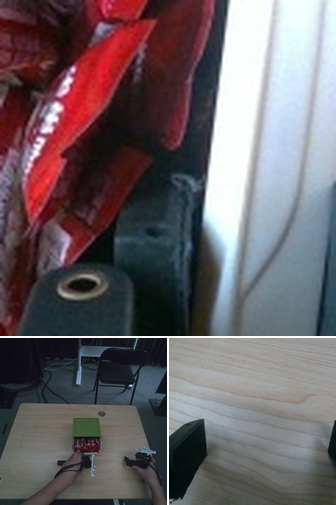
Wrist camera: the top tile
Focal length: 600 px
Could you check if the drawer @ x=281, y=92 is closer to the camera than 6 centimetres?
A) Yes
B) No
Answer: B
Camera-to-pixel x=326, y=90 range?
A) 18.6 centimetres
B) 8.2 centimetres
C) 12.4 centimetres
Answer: B
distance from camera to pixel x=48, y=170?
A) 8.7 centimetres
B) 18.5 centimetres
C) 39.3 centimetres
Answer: A
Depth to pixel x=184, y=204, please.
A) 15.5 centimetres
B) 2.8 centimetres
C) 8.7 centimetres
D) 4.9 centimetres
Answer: C
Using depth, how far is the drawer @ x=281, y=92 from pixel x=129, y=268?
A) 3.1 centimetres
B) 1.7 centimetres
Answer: A
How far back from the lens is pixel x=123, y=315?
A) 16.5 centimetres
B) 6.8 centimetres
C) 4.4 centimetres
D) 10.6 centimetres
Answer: B
